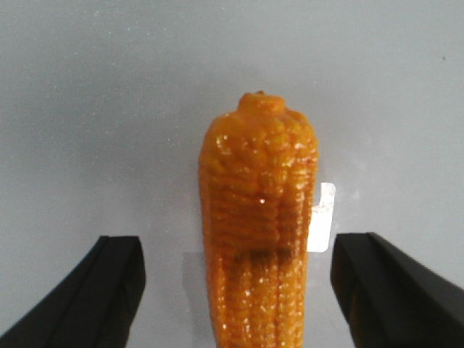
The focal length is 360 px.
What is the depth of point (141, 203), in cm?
17.3
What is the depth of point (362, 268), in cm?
9.4
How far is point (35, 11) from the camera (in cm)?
15.6
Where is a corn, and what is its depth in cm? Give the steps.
Position in the image: (258, 156)
Edges: (202, 220), (309, 220)
Size in the image = 309 - 202 = 107 px
True size ~ 3.9 cm
Distance from the camera = focal length * true size / size in the image = 360 * 3.9 / 107 = 13.1 cm
